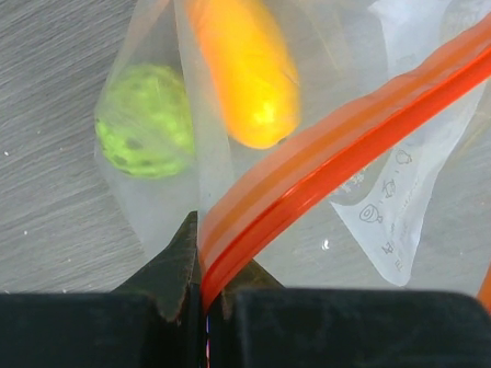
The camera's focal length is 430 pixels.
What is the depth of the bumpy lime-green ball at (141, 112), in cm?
31.9
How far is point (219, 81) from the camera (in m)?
0.269
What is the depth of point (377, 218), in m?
0.341
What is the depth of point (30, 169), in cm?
36.1
